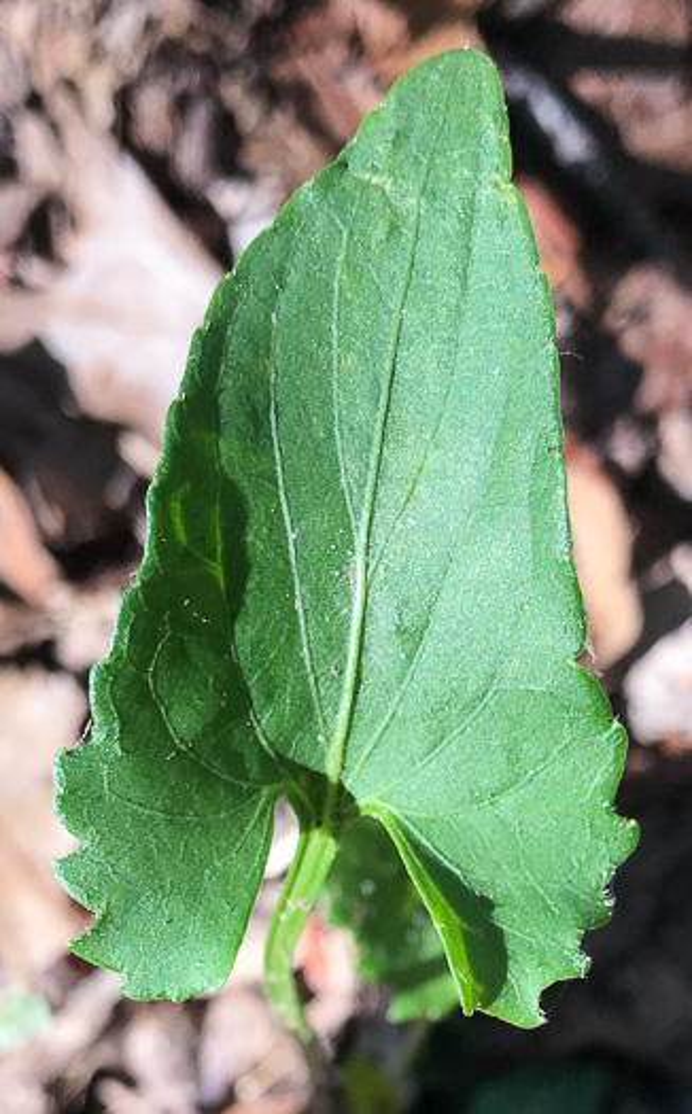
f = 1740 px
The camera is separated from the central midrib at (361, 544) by eleven centimetres.
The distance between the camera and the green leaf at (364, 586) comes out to eleven centimetres.
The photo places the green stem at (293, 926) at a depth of twelve centimetres.
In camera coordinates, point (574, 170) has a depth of seventeen centimetres.
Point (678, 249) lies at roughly seventeen centimetres from the camera.
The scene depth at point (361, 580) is eleven centimetres.
